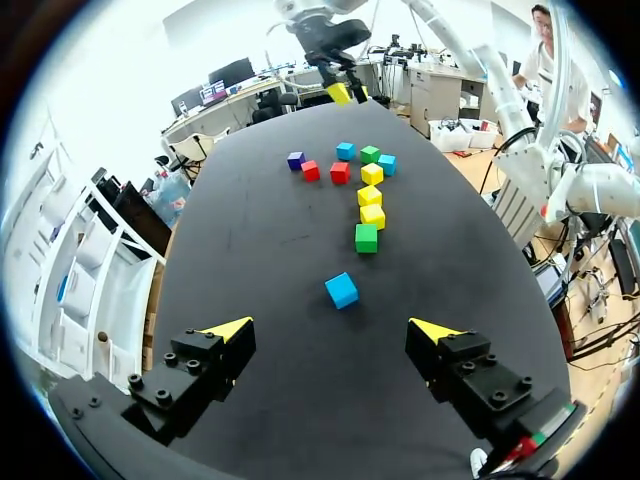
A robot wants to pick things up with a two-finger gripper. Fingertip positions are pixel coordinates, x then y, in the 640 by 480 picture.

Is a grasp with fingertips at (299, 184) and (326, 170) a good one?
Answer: Yes

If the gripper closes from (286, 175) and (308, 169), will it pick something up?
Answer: No

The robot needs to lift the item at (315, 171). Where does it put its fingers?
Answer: [[300, 177], [323, 171]]

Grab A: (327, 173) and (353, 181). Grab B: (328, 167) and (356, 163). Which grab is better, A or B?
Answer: A

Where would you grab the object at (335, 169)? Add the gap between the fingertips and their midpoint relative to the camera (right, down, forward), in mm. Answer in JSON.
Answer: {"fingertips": [[329, 175], [354, 176]], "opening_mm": 52, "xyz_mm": [24, -138, 408]}

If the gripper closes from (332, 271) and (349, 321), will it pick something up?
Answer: Yes

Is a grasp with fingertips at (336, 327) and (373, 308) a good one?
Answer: No

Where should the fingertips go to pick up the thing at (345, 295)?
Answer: [[324, 303], [360, 285]]

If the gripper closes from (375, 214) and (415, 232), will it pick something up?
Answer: No

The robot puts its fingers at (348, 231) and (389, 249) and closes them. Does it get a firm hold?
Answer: Yes

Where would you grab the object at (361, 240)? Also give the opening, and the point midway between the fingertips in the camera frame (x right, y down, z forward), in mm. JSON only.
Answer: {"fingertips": [[351, 229], [386, 234]], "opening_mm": 55, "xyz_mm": [61, -20, 317]}

